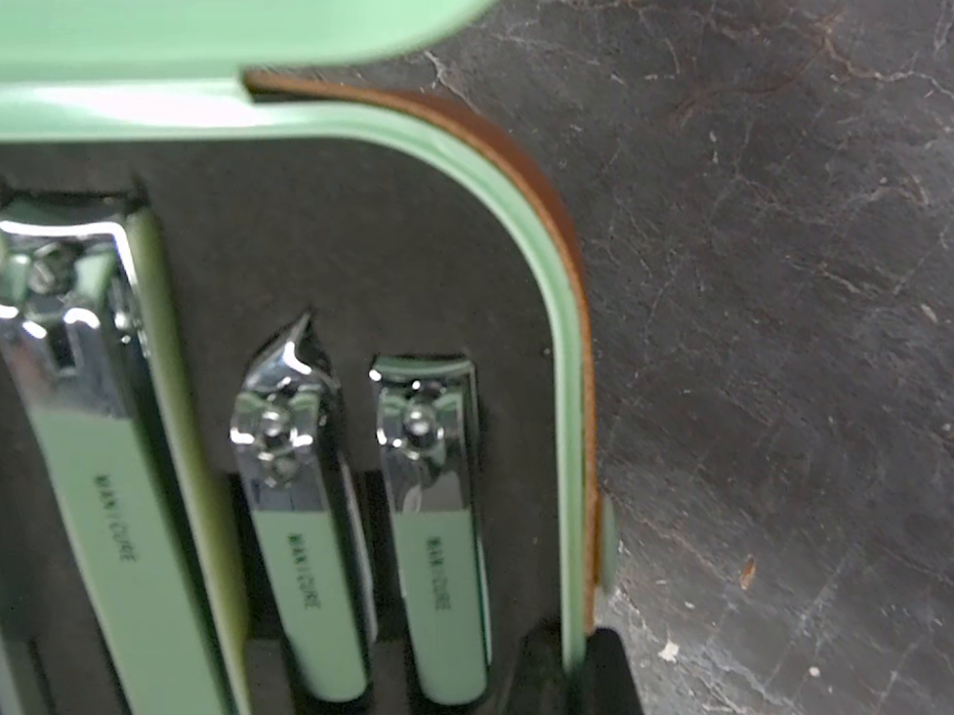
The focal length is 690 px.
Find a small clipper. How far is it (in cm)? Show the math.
Pixel: (300, 497)
Edge pixels: (270, 343), (337, 701)
Span in pixels = √((337 − 270)² + (701 − 343)²) = 364 px
Actual span ≈ 5.1 cm
Depth = focal length × actual span ÷ span in pixels = 690 × 5.1 ÷ 364 = 9.7 cm
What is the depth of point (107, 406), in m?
0.083
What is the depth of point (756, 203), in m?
0.162
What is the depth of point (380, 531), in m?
0.095
